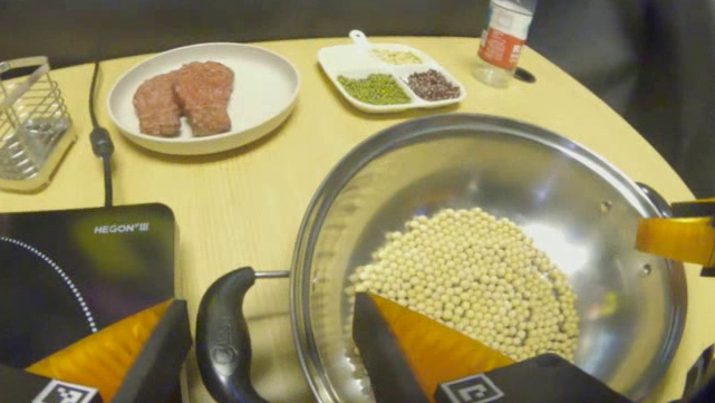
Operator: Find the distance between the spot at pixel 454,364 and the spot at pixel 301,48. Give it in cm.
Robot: They're about 49.1 cm apart.
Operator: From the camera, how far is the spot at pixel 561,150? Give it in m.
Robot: I'd say 0.251 m.
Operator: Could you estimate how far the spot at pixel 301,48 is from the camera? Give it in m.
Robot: Looks like 0.468 m.
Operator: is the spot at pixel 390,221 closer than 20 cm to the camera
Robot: no
